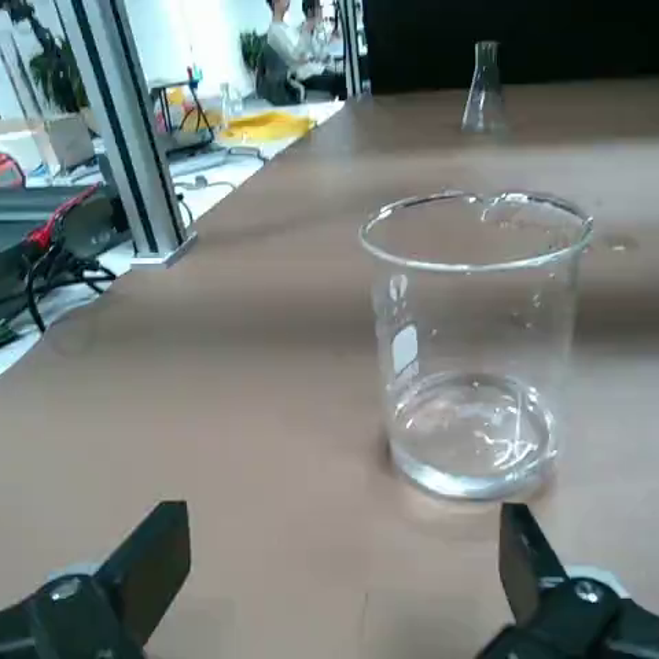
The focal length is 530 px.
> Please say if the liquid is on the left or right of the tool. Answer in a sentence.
The answer is right.
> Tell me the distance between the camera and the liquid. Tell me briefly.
About 25.1 cm from the camera.
